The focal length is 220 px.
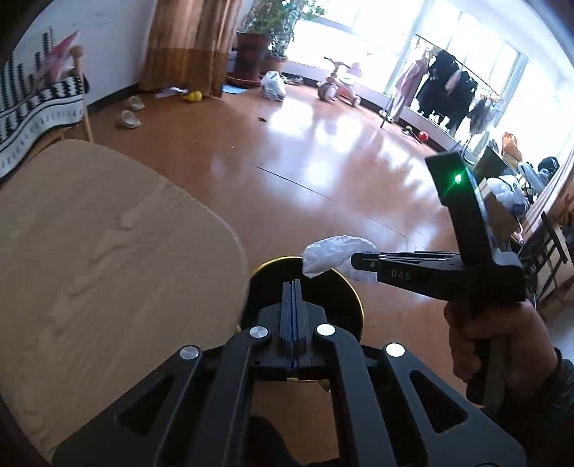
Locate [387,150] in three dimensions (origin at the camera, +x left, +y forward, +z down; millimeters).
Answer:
(-876, 1696, -721)

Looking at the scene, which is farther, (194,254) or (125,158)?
(125,158)

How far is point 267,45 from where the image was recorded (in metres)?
1.573

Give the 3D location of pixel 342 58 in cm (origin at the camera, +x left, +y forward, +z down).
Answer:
(-71.6, 214.8, -228.2)

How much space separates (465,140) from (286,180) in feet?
9.523

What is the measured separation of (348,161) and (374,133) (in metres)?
0.911

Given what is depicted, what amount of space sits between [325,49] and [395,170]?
203.6cm

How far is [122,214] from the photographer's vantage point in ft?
0.611

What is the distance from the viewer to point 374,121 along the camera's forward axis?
2.200 meters

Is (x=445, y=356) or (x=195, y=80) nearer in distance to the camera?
(x=445, y=356)

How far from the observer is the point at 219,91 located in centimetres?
144.7

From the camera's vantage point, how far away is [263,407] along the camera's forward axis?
0.432 metres

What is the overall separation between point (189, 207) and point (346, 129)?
1.821 metres

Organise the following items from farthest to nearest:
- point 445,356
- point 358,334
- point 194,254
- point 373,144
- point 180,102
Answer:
point 373,144 > point 180,102 > point 445,356 > point 358,334 > point 194,254

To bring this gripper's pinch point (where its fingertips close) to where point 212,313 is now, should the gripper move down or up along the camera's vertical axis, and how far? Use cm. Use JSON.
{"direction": "down", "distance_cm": 2.9}

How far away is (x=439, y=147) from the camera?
8.010ft

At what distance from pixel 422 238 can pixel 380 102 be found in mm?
2401

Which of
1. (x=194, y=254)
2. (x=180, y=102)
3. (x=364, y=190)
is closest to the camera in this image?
(x=194, y=254)

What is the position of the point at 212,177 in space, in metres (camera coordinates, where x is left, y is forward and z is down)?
(0.326, 0.894, -0.238)

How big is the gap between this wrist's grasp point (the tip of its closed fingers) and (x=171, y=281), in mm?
104

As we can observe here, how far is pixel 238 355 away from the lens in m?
0.063

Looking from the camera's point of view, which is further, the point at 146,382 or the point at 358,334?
the point at 358,334

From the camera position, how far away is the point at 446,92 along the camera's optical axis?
5.015 ft

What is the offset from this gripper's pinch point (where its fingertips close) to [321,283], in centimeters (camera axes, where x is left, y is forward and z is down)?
(-7.4, 34.4, 7.7)

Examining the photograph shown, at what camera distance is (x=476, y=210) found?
0.107 metres

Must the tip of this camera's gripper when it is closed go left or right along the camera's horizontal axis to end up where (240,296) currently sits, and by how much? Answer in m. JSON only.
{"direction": "left", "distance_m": 0.039}

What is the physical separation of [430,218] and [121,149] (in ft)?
6.168
